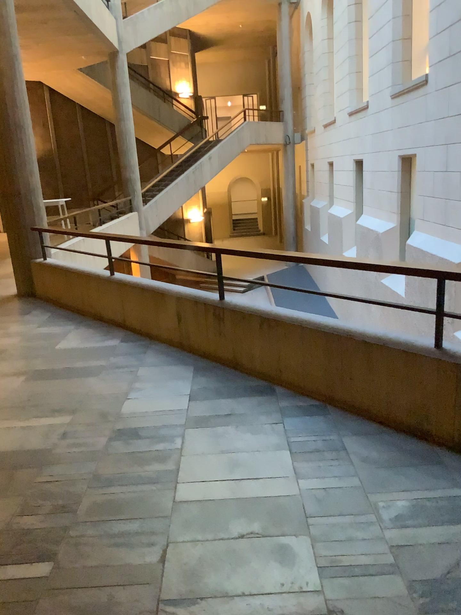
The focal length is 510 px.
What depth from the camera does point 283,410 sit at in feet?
10.6

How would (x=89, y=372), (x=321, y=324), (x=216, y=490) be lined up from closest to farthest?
1. (x=216, y=490)
2. (x=321, y=324)
3. (x=89, y=372)

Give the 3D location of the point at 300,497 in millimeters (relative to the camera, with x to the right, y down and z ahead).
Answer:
(327, 909, 2361)

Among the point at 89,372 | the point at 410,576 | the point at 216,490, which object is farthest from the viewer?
the point at 89,372

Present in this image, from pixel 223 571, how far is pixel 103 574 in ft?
1.55

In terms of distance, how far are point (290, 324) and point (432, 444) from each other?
3.84 feet

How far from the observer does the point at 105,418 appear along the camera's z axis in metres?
3.26

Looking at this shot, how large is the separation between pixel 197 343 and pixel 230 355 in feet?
1.39

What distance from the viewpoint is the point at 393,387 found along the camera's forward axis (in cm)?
293

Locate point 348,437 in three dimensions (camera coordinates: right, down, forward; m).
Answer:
(0.67, 0.77, 2.86)

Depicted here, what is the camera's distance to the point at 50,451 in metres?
2.91

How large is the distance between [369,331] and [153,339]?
2.33 m

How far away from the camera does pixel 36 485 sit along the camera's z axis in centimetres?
260

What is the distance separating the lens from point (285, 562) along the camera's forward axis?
199cm

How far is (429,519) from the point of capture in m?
2.17

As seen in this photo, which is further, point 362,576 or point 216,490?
point 216,490

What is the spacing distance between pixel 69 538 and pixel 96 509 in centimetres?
19

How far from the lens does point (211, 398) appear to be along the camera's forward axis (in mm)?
3465

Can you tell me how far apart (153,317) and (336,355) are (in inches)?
82.2

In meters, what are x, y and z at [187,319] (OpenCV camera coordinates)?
(-0.36, 0.16, 4.41)

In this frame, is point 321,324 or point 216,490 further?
point 321,324

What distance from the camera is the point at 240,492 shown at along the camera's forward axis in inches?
95.7

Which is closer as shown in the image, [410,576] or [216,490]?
[410,576]
